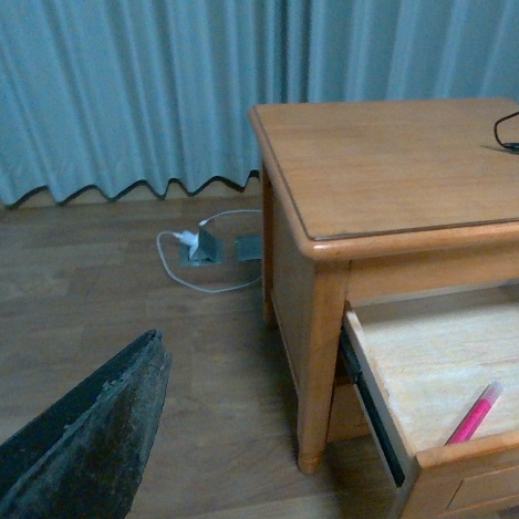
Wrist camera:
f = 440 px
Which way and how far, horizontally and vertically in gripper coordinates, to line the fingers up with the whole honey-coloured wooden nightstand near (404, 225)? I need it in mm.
101 mm right / 129 mm down
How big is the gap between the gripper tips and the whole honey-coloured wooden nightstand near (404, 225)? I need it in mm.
376 mm
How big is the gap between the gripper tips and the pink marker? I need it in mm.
437 mm
